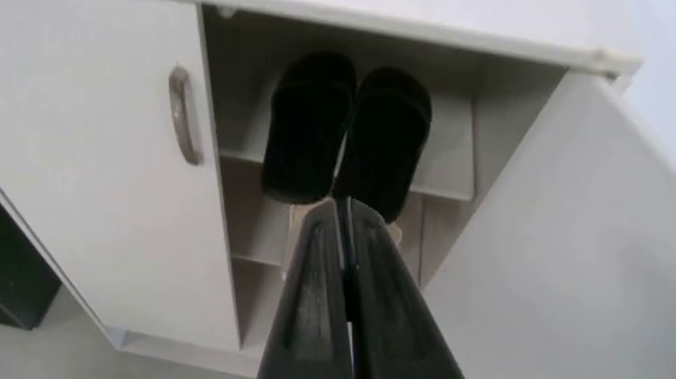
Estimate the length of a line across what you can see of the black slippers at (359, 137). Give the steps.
Actual size ≈ 16.6 cm
Edges: (273, 120), (420, 149)
Apparent size = √((420 - 273)² + (149 - 120)²) = 150 px
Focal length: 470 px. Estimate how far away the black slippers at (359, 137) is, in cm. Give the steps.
Depth = focal length · actual size / apparent size = 470 · 16.6 / 150 = 52.0 cm
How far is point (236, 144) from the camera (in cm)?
53.1
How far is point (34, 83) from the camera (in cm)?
42.5
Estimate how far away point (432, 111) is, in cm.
57.2
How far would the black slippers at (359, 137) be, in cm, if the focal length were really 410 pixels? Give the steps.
Depth = focal length · actual size / apparent size = 410 · 16.6 / 150 = 45.4 cm
